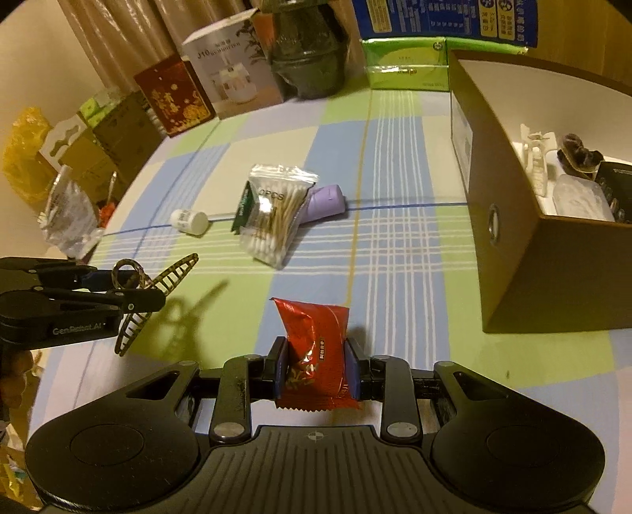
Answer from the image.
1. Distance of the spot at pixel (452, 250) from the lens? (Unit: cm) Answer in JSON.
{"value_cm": 22.0}
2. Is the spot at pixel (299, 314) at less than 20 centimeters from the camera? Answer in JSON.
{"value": true}
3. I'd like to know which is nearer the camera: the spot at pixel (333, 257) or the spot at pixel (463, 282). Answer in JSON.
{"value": "spot at pixel (463, 282)"}
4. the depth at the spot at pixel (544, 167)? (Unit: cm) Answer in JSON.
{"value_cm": 20.8}
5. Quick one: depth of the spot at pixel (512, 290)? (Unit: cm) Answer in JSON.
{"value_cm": 12.7}
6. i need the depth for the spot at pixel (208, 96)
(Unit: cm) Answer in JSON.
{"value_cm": 43.3}
